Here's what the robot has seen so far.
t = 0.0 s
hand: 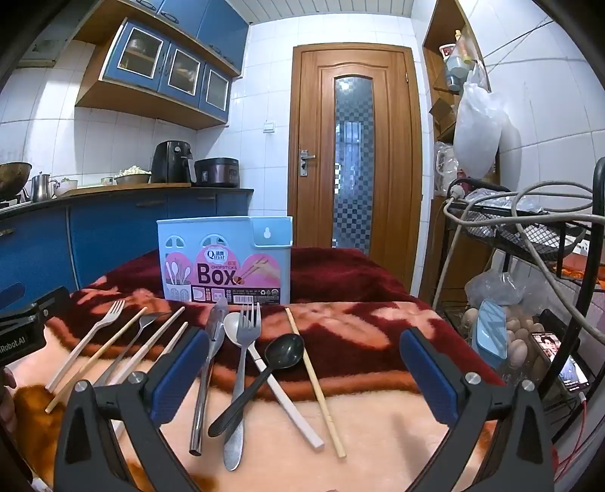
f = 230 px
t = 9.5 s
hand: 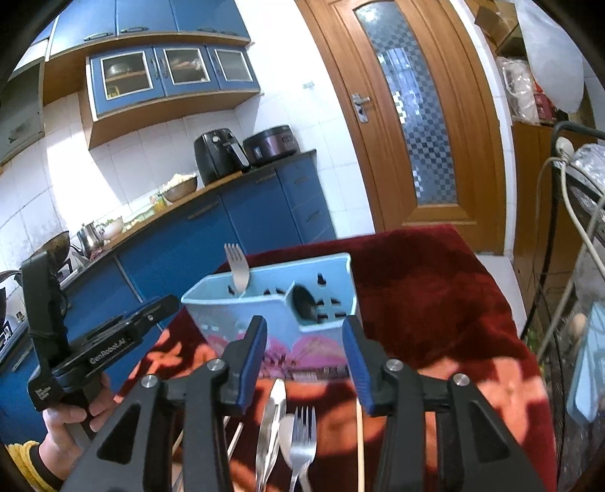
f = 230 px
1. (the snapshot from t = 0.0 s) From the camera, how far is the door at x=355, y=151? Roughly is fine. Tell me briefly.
Maybe 1325 mm.
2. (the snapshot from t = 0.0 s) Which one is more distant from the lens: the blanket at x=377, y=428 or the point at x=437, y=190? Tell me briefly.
It's the point at x=437, y=190.
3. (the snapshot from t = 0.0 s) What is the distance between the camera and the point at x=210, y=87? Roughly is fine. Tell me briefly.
Somewhere near 1122 mm.
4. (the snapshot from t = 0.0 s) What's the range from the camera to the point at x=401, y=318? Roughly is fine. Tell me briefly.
249 mm or so.
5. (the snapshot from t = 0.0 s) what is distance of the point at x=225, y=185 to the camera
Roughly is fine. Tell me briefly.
About 1354 mm.
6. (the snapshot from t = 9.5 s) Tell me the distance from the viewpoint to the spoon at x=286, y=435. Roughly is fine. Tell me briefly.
Looks like 164 mm.
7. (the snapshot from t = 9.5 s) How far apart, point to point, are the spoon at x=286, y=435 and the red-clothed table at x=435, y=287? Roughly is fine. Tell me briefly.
~246 mm
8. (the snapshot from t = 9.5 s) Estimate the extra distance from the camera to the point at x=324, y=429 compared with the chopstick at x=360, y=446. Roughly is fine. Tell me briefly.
26 mm behind.
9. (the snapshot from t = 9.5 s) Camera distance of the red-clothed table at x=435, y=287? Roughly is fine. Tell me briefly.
Roughly 269 mm from the viewpoint.
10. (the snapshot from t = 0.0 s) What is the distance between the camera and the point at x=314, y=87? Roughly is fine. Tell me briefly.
It's 1244 mm away.
